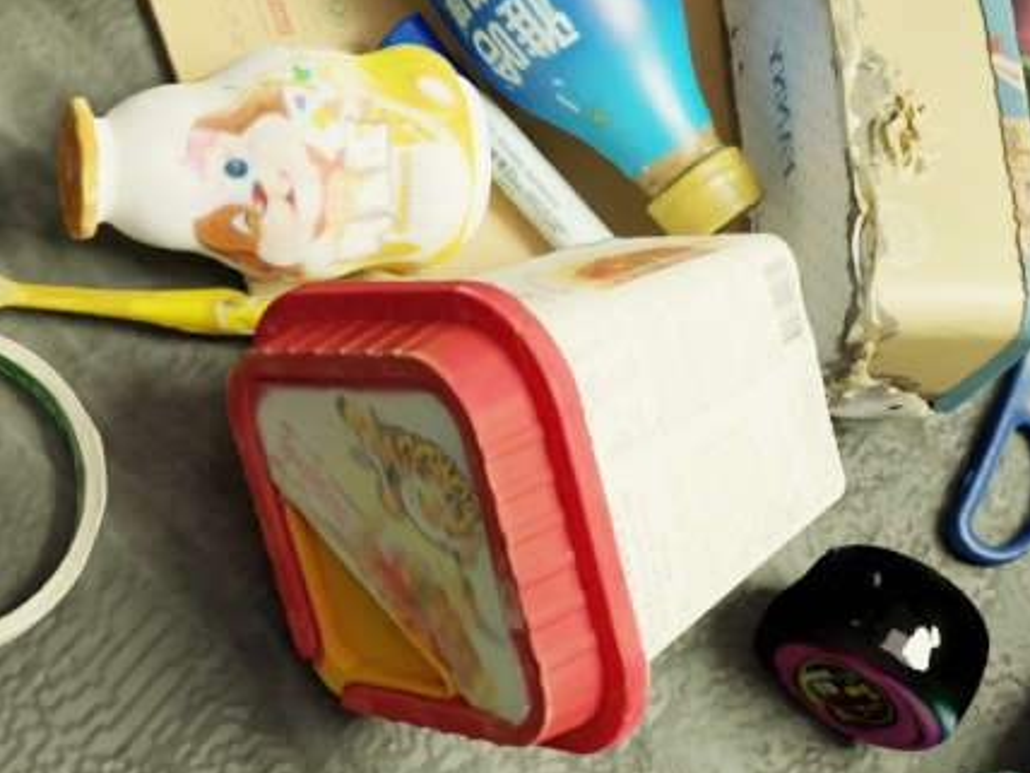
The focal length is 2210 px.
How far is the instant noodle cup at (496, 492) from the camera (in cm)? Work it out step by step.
Opposite edges: (242, 469), (843, 469)
True size: about 15.2 cm
Apparent size = 843 - 242 = 601 px
Distance from the camera = focal length * true size / apparent size = 2210 * 15.2 / 601 = 55.9 cm
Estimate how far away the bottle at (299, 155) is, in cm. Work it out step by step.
Opposite edges: (60, 198), (488, 138)
True size: about 11.4 cm
Apparent size = sqrt((488 - 60)^2 + (198 - 138)^2) = 432 px
Distance from the camera = focal length * true size / apparent size = 2210 * 11.4 / 432 = 58.3 cm
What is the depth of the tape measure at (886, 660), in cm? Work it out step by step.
Opposite edges: (776, 596), (956, 730)
True size: about 6.1 cm
Apparent size = sqrt((956 - 776)^2 + (730 - 596)^2) = 224 px
Distance from the camera = focal length * true size / apparent size = 2210 * 6.1 / 224 = 60.2 cm
